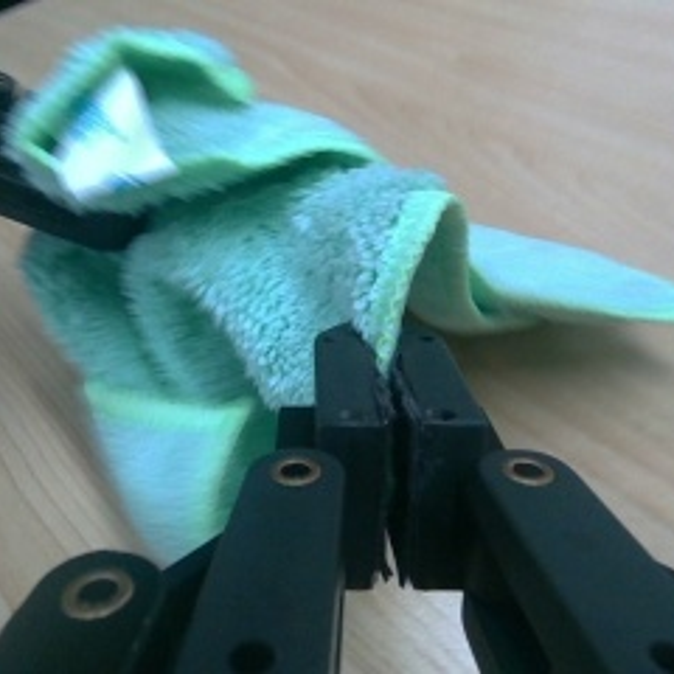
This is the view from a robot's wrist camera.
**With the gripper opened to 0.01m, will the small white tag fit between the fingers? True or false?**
False

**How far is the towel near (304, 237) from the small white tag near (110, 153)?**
Estimated: 0.045m.

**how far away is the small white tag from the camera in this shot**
Roughly 0.129m.

